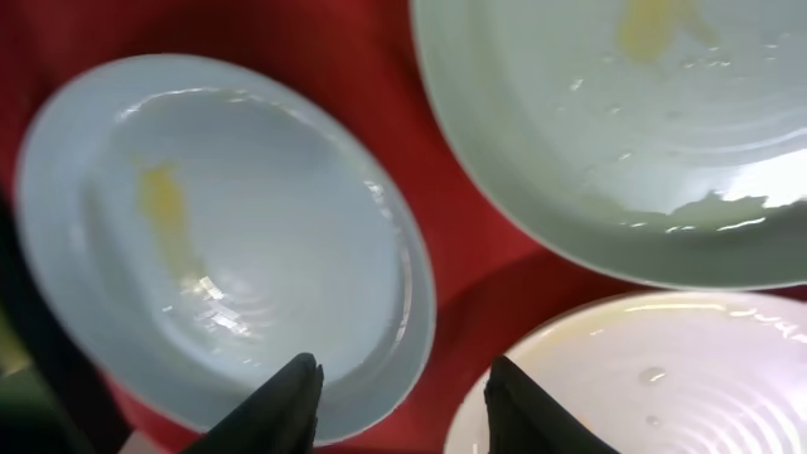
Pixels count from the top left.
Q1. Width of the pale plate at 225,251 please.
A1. Approx. 20.1 cm.

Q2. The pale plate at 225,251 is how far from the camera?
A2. Approx. 19.0 cm.

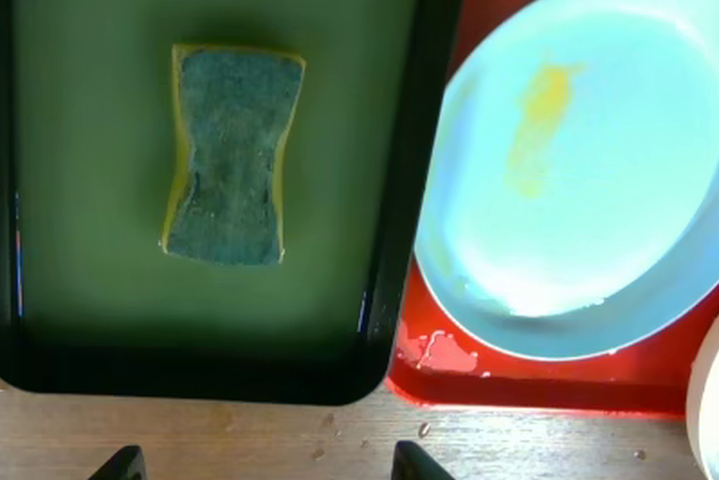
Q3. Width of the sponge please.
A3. Approx. 4.6 cm.

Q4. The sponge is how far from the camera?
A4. Approx. 24.0 cm.

